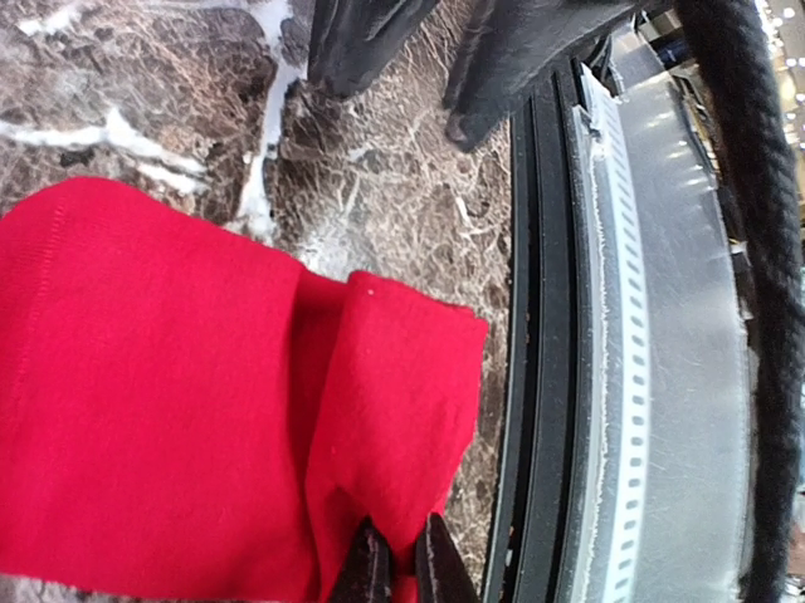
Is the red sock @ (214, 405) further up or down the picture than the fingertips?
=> In the picture, the red sock @ (214, 405) appears further up.
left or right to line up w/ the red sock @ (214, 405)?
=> Looks like left.
